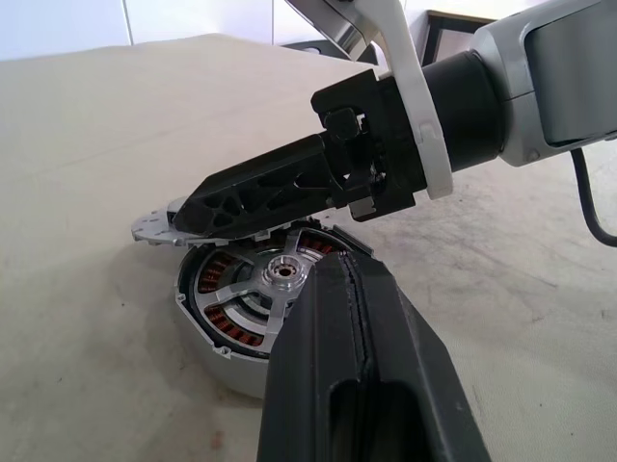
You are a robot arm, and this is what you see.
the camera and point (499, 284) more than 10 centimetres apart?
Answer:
Yes
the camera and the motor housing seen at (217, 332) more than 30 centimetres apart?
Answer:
No
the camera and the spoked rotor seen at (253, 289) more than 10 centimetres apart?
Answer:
Yes
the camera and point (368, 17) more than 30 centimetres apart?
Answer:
No
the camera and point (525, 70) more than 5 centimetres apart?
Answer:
Yes
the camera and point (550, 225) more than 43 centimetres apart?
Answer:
No
